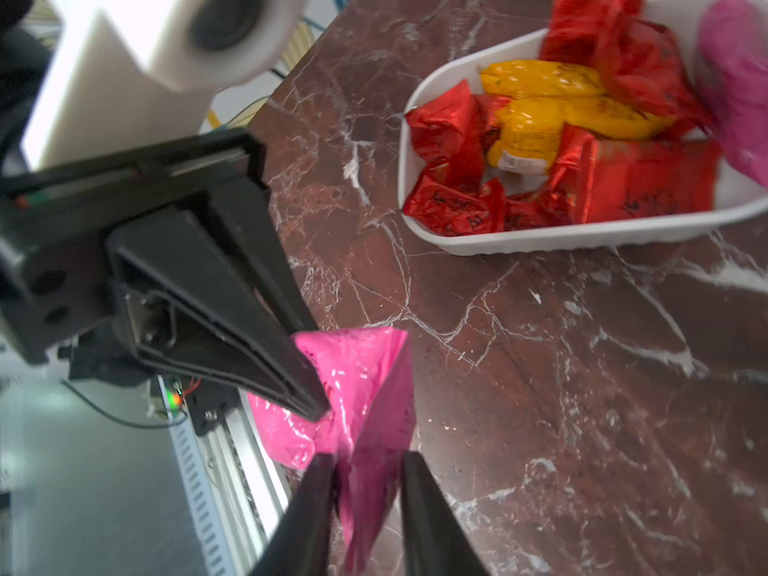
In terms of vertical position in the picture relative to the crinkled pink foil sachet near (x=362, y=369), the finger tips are further down.
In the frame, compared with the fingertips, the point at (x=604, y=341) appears higher.
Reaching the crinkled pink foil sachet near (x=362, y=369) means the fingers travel 0.1 inches left, 1.0 inches up and 0.5 inches forward.
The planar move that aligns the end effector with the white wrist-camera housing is 1.6 inches left and 3.9 inches up.
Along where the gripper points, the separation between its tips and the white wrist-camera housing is 0.7 inches.
